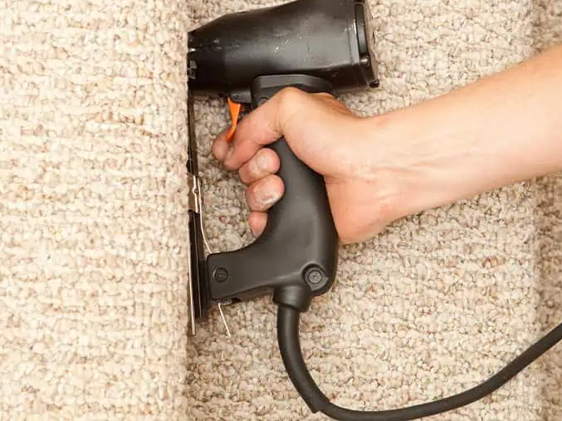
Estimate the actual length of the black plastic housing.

4.3 in

